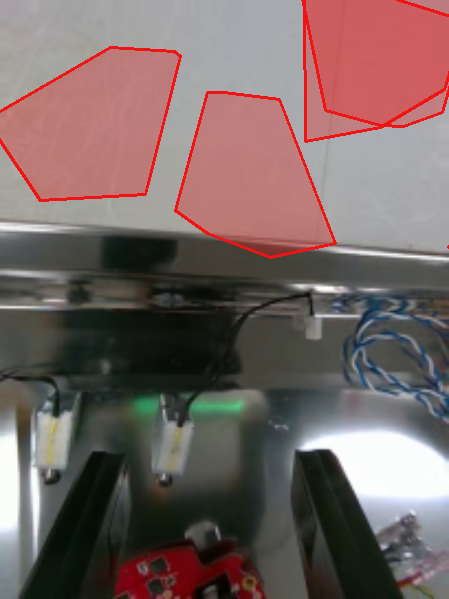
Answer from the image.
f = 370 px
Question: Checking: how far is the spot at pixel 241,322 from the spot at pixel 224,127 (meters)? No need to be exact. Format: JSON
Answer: {"result_m": 0.07}

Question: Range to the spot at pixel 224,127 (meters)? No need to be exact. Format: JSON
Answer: {"result_m": 0.12}

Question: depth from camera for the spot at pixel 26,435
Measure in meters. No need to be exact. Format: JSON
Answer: {"result_m": 0.13}

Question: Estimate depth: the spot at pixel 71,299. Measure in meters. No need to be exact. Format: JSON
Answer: {"result_m": 0.12}

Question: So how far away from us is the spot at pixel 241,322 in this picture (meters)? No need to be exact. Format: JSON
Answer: {"result_m": 0.14}

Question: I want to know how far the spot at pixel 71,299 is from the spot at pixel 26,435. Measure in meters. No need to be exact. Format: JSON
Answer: {"result_m": 0.05}

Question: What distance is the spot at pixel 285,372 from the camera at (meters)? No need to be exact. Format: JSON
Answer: {"result_m": 0.15}

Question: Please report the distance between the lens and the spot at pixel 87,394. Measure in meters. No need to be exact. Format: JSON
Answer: {"result_m": 0.13}

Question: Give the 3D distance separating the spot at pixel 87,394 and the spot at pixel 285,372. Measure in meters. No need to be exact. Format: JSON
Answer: {"result_m": 0.07}

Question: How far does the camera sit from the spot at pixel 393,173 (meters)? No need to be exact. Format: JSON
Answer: {"result_m": 0.14}

